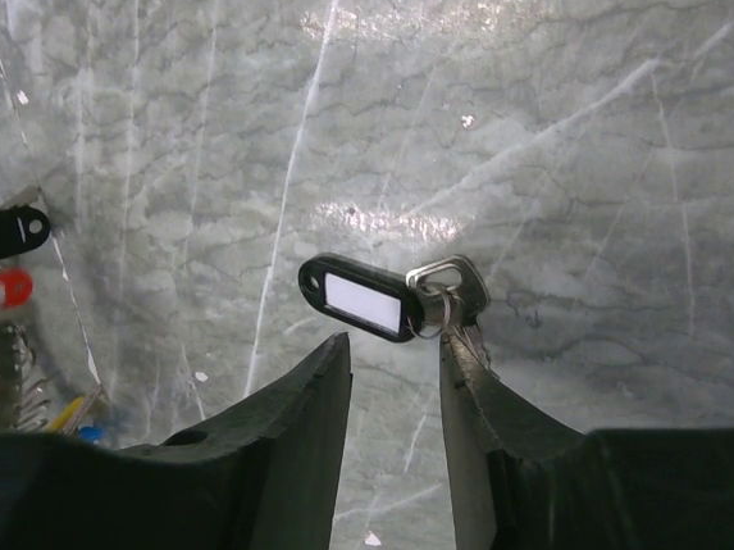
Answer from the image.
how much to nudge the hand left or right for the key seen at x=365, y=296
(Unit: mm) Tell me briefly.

Roughly 10 millimeters to the left.

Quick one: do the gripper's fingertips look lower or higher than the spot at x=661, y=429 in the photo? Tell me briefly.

The gripper's fingertips are higher in the photo.

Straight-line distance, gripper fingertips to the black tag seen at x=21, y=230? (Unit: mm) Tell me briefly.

About 188 millimeters.

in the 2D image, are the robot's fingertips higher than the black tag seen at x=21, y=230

No.

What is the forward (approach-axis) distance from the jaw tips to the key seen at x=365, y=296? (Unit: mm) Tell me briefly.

Approximately 23 millimeters.

